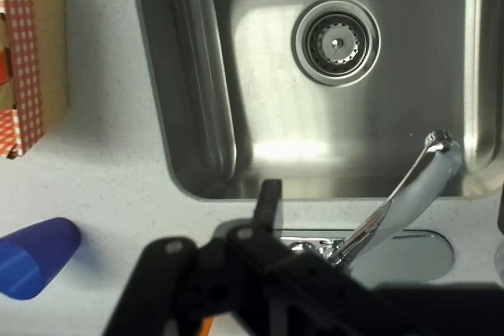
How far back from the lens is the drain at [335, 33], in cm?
56.6 centimetres.

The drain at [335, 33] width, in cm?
11.8 centimetres.

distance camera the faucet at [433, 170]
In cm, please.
27.5 centimetres.

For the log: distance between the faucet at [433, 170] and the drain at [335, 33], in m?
0.341 metres.

